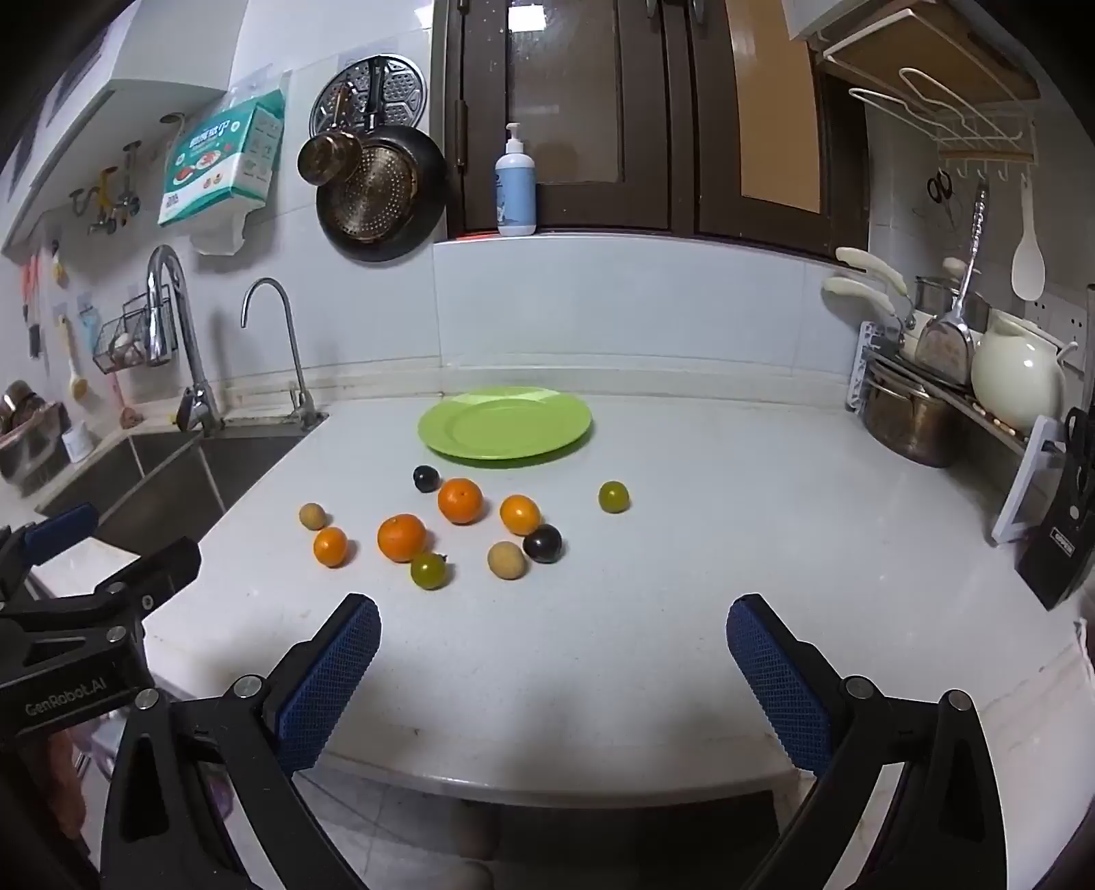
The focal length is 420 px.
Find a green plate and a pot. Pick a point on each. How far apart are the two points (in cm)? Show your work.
Green plate: pixel (504, 422), depth ≈ 55.2 cm
Pot: pixel (910, 422), depth ≈ 44.7 cm
Offset across the image ≈ 58.3 cm
Depth offset = 55.2 − 44.7 = 10.5 cm
Distance = √(offset across the image² + depth offset²) = √(58.3² + 10.5²) = 59.2 cm
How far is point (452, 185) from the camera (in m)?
0.556
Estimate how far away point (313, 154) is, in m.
0.393
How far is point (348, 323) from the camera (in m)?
0.623
